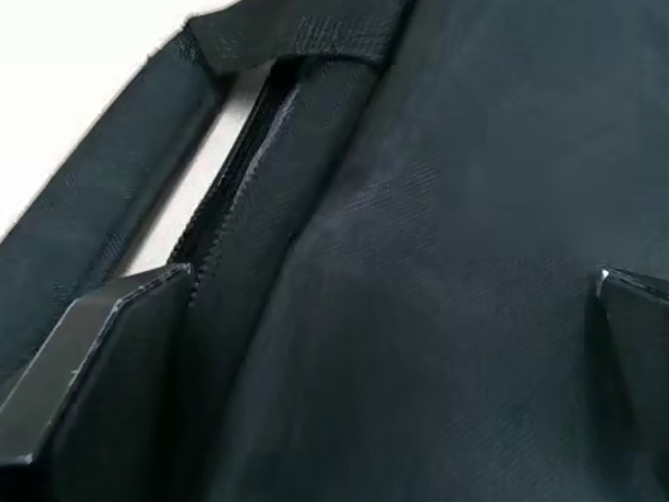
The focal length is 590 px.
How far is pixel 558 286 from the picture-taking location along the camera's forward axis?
10.5 cm

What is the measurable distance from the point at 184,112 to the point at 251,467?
66 mm

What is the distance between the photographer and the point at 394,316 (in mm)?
95

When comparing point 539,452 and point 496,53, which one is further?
point 496,53

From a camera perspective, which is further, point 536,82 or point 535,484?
point 536,82

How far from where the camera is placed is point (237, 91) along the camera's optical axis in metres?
0.12

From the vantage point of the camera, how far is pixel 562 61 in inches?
5.02

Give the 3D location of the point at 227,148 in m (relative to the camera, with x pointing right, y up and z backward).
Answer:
(-0.021, 0.020, -0.115)

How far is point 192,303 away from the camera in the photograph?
9.9cm

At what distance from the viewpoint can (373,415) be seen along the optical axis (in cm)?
9.1

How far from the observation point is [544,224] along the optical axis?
4.33 inches

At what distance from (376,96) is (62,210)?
60mm

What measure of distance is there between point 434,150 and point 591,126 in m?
0.04

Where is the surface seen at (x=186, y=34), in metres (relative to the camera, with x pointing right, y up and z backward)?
(-0.031, 0.045, -0.123)

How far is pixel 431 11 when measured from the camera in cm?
12.2

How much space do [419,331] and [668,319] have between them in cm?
3.6

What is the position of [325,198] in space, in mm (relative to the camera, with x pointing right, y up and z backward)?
(-2, 9, -105)

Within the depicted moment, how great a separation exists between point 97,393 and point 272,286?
3.7cm

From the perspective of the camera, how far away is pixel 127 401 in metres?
0.07
